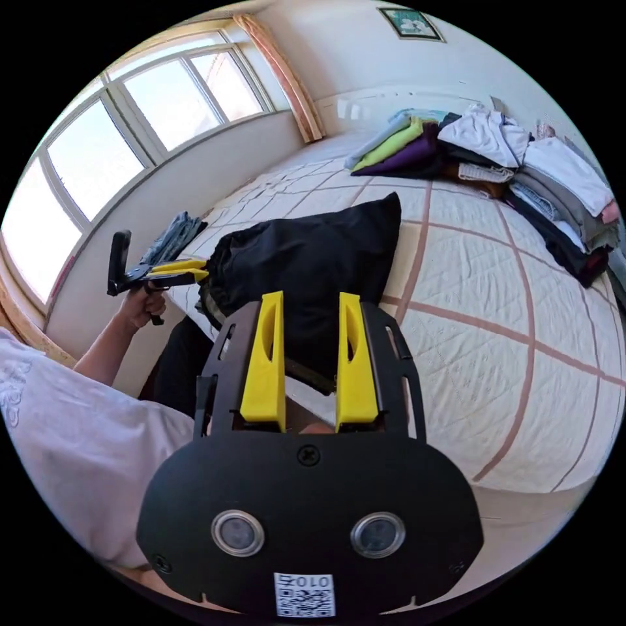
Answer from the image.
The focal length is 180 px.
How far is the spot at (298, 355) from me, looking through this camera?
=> Approximately 20.0 centimetres.
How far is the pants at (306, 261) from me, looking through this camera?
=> Approximately 24.9 centimetres.
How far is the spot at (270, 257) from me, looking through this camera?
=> Approximately 26.7 centimetres.
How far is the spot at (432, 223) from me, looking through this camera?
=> Approximately 27.8 centimetres.
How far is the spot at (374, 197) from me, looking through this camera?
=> Approximately 39.0 centimetres.
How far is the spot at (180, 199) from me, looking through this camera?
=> Approximately 88.2 centimetres.
